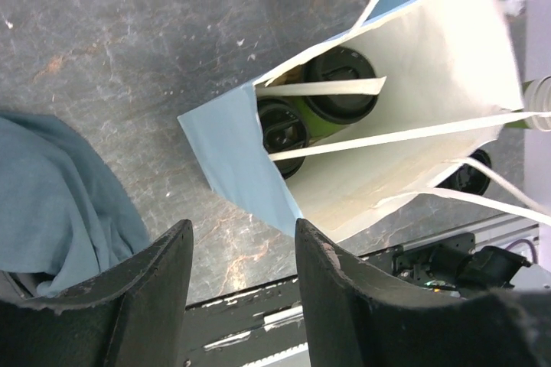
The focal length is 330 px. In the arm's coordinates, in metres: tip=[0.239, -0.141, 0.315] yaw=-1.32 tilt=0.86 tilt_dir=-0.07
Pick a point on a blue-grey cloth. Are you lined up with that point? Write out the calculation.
Blue-grey cloth: at (42, 198)
Where the gripper would land if it went straight down: (165, 182)
Error right in the picture ≈ -0.122 m
Error up in the picture ≈ -0.004 m
Picture right, in the arm's axes = (cos(yaw), sin(yaw)) = (cos(-1.32), sin(-1.32)) = (0.248, -0.969)
Picture up, in the arm's axes = (-sin(yaw), cos(yaw)) = (0.969, 0.248)
Move = error right × picture right + error up × picture up = -0.122 × (0.248, -0.969) + (-0.004) × (0.969, 0.248) = (-0.034, 0.117) m
Goal = tip + move = (0.239, -0.141) + (-0.034, 0.117) = (0.205, -0.024) m
Length of the move = √((-0.034)² + 0.117²) = 0.122 m
Lined up (within 0.02 m)? 0.122 ≥ 0.02, so no
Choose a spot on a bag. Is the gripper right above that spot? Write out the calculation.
Bag: at (448, 91)
Where the gripper would land if it went straight down: (165, 182)
Error right in the picture ≈ 0.235 m
Error up in the picture ≈ 0.091 m
Picture right, in the arm's axes = (cos(yaw), sin(yaw)) = (cos(-1.32), sin(-1.32)) = (0.248, -0.969)
Picture up, in the arm's axes = (-sin(yaw), cos(yaw)) = (0.969, 0.248)
Move = error right × picture right + error up × picture up = 0.235 × (0.248, -0.969) + 0.091 × (0.969, 0.248) = (0.146, -0.205) m
Goal = tip + move = (0.239, -0.141) + (0.146, -0.205) = (0.385, -0.346) m
Length of the move = √(0.146² + (-0.205)²) = 0.252 m
Lined up (within 0.02 m)? 0.252 ≥ 0.02, so no
